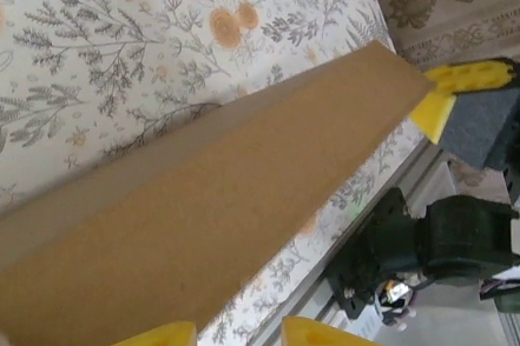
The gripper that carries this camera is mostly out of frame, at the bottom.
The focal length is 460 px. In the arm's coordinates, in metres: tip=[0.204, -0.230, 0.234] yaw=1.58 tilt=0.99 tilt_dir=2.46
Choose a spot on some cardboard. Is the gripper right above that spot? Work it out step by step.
Cardboard: pixel (146, 243)
Going straight down, the gripper lands at: (127, 329)
Error right in the picture ≈ 0.009 m
Error up in the picture ≈ 0.024 m
Picture right, in the arm's axes = (cos(yaw), sin(yaw)) = (cos(1.58), sin(1.58)) = (-0.009, 1.000)
Picture up, in the arm's axes = (-sin(yaw), cos(yaw)) = (-1.000, -0.009)
Move = error right × picture right + error up × picture up = 0.009 × (-0.009, 1.000) + 0.024 × (-1.000, -0.009) = (-0.024, 0.009) m
Goal = tip + move = (0.204, -0.230) + (-0.024, 0.009) = (0.180, -0.221) m
Length of the move = √((-0.024)² + 0.009²) = 0.026 m
Lined up (within 0.02 m)? 0.026 ≥ 0.02, so no
